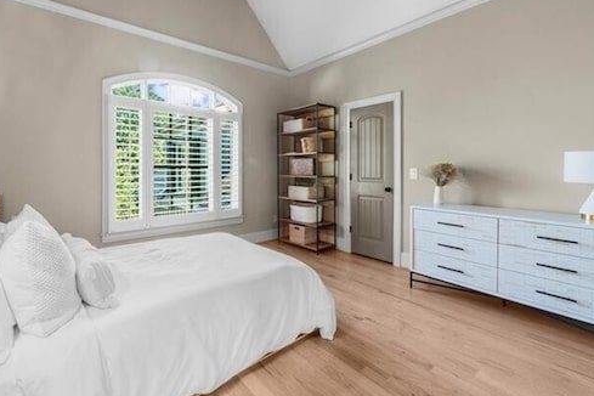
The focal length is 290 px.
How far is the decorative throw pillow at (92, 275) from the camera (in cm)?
145.1
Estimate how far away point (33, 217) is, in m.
1.995
